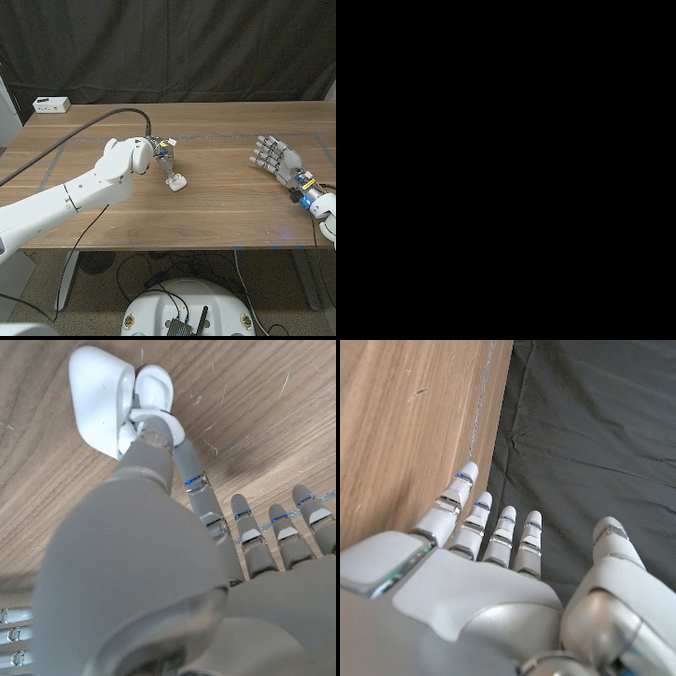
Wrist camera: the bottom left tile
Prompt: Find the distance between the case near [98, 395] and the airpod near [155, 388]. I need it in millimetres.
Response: 32 mm

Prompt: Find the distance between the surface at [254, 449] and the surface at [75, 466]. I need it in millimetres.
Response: 149 mm

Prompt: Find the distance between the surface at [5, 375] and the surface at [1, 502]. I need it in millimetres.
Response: 117 mm

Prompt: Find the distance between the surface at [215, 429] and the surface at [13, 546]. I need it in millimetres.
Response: 247 mm

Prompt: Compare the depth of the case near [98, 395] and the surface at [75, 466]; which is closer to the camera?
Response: The case near [98, 395]

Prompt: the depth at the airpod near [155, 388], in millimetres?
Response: 137 mm

